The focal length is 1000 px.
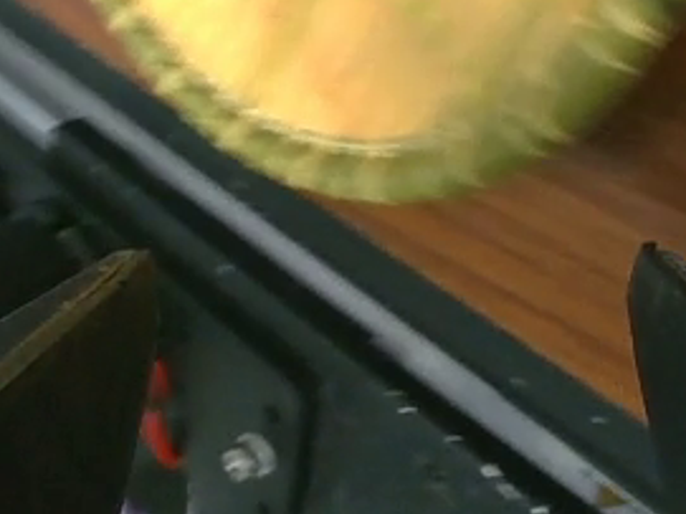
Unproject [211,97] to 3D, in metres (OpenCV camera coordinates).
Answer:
(-0.029, -0.036, 0.222)

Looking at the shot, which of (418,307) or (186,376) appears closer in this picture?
(418,307)

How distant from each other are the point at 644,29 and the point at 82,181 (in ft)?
0.721

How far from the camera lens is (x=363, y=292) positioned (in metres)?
0.250

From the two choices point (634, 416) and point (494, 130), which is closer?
point (494, 130)

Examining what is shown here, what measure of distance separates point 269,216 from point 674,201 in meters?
0.123

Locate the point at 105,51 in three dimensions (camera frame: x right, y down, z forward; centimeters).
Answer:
(-7.0, -6.0, 29.1)

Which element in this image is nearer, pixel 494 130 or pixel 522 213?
pixel 494 130

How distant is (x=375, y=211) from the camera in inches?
9.07

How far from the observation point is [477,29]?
16.9cm

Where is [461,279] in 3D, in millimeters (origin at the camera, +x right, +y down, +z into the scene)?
(26, 5, 218)

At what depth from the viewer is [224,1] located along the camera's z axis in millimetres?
215

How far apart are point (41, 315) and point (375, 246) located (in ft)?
0.414

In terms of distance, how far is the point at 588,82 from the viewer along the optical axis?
14.6cm

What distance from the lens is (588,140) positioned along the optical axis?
7.04 inches

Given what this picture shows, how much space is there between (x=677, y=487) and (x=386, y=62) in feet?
0.312

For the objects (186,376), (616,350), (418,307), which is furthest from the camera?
(186,376)

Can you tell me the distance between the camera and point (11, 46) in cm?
34.0

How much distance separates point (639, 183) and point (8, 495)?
0.118 meters

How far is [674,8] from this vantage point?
13.4cm

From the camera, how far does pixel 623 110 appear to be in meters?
0.170

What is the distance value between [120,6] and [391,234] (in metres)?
0.082

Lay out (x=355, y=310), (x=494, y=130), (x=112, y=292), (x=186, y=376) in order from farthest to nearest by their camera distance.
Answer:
(x=186, y=376), (x=355, y=310), (x=494, y=130), (x=112, y=292)
